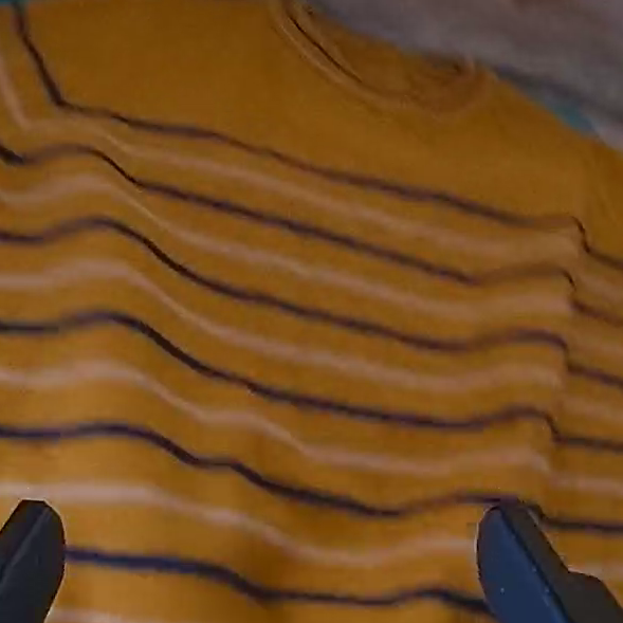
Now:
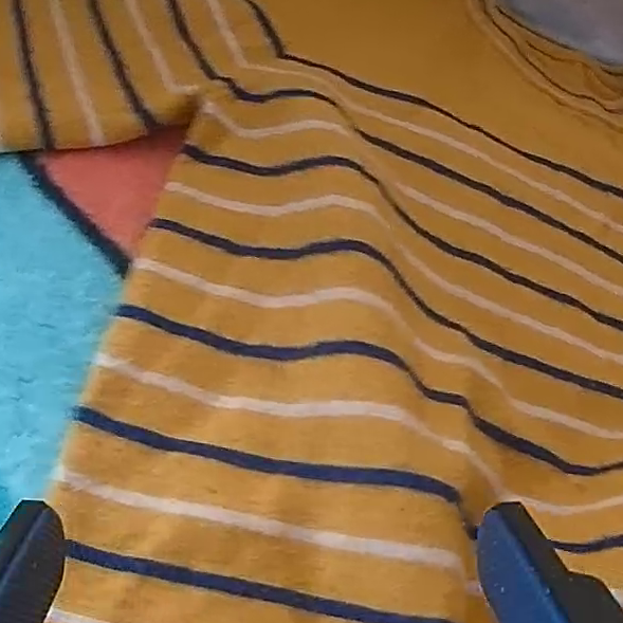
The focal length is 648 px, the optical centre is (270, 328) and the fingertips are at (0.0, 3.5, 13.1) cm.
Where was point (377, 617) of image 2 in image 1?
out of view
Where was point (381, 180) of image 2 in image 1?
[152, 233]
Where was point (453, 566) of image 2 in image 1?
out of view
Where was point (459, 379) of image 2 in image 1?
[242, 438]
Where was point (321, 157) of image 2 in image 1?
[84, 218]
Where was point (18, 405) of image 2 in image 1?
out of view
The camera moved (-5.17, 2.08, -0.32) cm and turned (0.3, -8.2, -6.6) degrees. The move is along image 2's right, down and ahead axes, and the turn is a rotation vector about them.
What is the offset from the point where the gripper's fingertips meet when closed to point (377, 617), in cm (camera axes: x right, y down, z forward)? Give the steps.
Same point in image 1: out of view, so can't triangulate
Depth: about 16.6 cm
Right of the camera: about 3.0 cm
Down from the camera: about 8.0 cm
Offset = (right, down, depth) - fingertips = (3.0, 8.0, 16.6) - (0.0, 3.5, 13.1) = (3.0, 4.5, 3.5) cm
Is that point where the fingertips would close? no
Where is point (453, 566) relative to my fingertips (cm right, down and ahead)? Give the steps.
Same point in image 1: out of view, so can't triangulate
Depth: about 17.1 cm
Right of the camera: about 5.2 cm
Down from the camera: about 6.8 cm
Offset = (right, down, depth) - fingertips = (5.2, 6.8, 17.1) - (0.0, 3.5, 13.1) = (5.2, 3.3, 4.0) cm
Is that point where the fingertips would close? no
